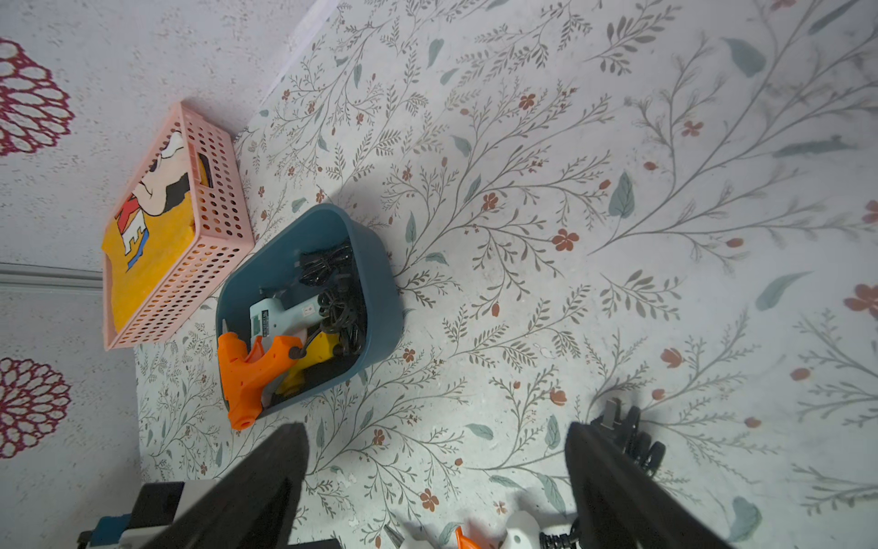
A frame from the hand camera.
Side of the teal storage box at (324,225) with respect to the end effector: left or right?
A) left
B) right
A)
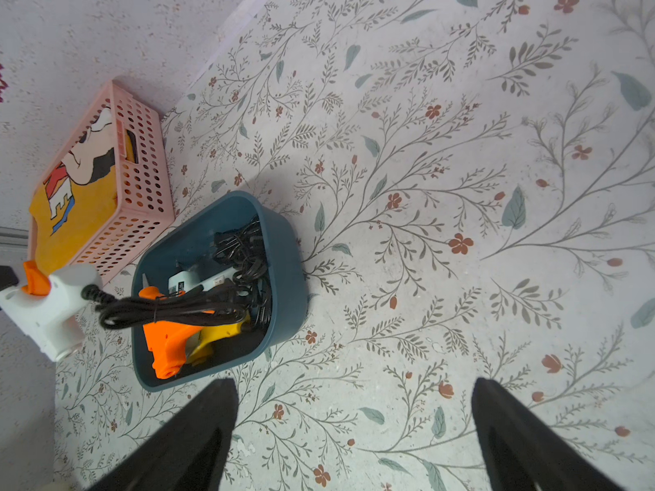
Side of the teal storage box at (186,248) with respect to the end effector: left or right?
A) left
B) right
A)
